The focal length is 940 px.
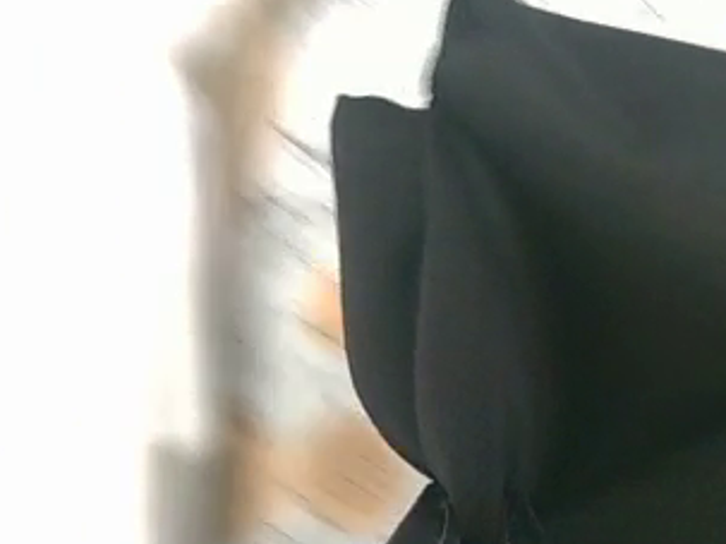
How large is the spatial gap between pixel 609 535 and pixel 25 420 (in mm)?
178

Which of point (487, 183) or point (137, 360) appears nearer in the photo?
point (487, 183)

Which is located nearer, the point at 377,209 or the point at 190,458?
the point at 377,209

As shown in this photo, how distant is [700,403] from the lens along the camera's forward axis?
14.7 cm

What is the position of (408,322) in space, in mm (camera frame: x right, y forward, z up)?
(7, 141, -8)

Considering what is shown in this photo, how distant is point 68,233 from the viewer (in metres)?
0.266

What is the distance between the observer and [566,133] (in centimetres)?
14.3

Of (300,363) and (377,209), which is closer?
(377,209)

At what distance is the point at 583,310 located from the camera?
14.3 centimetres

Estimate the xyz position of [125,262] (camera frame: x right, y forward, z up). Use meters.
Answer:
(-0.060, 0.253, 0.002)

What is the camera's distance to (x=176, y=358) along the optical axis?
0.245 m

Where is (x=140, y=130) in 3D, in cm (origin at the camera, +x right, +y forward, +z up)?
(-5.5, 25.3, 3.5)

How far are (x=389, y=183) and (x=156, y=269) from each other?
11.9 cm

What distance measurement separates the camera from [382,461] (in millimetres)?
219

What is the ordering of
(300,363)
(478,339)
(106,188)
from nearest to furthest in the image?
(478,339), (300,363), (106,188)

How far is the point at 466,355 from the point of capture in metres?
0.137

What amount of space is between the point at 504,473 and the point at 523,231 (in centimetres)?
3.6

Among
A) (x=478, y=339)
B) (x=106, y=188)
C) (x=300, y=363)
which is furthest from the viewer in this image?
(x=106, y=188)

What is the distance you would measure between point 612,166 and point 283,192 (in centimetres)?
11.5

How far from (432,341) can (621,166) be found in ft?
0.131

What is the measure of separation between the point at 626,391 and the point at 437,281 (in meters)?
0.036

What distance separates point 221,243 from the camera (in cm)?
24.2

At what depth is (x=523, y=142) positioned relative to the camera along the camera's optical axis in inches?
5.56
